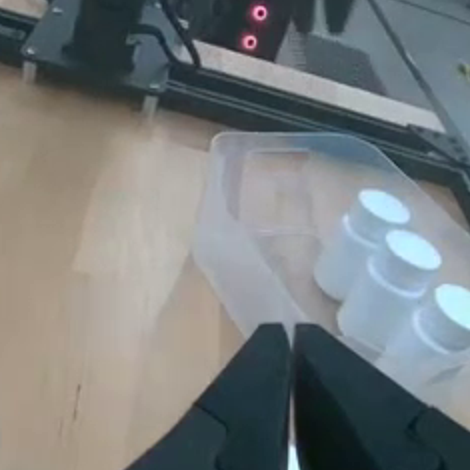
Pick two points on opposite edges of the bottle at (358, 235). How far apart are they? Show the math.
Real span ≈ 7.8 cm
Edge pixels: (318, 285), (392, 196)
Span in pixels = √((392 - 318)² + (285 - 196)²) = 116 px
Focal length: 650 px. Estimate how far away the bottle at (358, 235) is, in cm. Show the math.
Distance = focal length × real span / span in pixels = 650 × 7.8 / 116 = 43.7 cm
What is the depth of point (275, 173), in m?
0.538
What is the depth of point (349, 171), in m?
0.501
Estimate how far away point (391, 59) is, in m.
3.643
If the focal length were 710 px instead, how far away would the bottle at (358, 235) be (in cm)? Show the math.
Distance = focal length × real span / span in pixels = 710 × 7.8 / 116 = 47.7 cm
